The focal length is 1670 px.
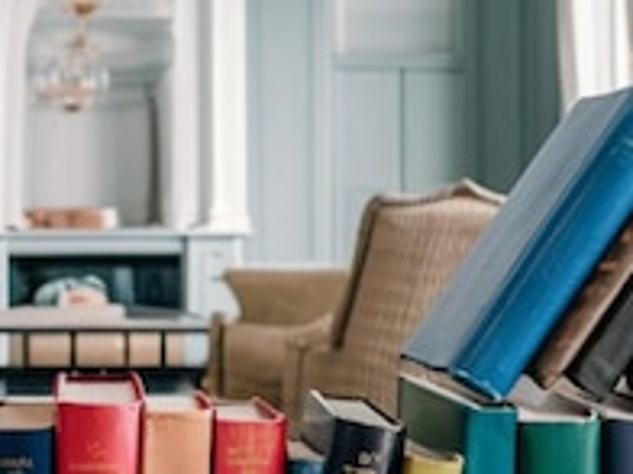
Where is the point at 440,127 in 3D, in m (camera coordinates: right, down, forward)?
(0.58, -0.52, 8.02)

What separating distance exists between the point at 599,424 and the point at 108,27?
265 inches

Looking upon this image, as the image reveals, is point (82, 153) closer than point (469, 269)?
No

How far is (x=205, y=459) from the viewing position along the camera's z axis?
43.1 inches

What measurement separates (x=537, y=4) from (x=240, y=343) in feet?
12.3

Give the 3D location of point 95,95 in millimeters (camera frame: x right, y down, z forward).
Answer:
(-990, -639, 7459)

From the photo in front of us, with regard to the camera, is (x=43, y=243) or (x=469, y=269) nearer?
(x=469, y=269)

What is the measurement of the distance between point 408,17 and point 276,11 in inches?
25.6

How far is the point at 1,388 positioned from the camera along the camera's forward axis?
595 cm

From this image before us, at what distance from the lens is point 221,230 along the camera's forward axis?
298 inches

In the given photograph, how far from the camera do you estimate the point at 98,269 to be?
7.67 meters

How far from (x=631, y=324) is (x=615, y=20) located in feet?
18.8

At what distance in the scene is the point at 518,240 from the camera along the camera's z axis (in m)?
1.23

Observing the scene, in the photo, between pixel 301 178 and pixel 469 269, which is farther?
pixel 301 178

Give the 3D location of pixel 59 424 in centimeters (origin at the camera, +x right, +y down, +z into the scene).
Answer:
(-17, 12, 108)

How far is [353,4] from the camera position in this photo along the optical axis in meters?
8.07

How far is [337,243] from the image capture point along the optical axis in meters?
7.94

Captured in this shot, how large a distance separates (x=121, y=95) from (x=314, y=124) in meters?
0.92

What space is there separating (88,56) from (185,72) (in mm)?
451

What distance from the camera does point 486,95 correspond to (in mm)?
8028

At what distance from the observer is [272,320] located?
5350 millimetres
